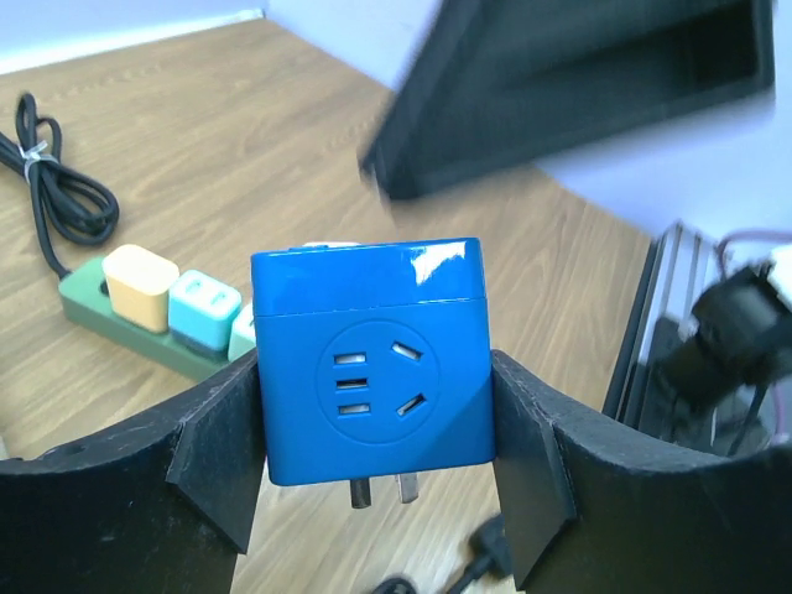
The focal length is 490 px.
### Is it correct to say that the blue cube socket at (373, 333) sits nearer to the camera than the green power strip?
yes

### If the green power strip were moved to the other side of the blue cube socket, which way would it travel in the picture, left or right?
right

### Tapping the green power strip on its left edge sends it which way, toward the centre or away from the centre of the image?
toward the centre

